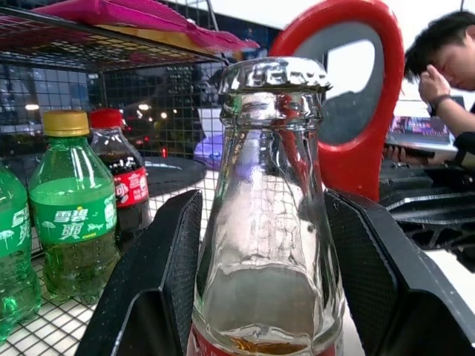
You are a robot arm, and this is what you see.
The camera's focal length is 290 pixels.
Q1. Give an estimate of the overall length of the bottle at column 71, row 185. Use centimetres.
A1. It's about 15.9cm long.

Q2. Estimate the distance between the camera and the bottle at column 71, row 185. Use centimetres.
A2. 21.9cm from the camera.

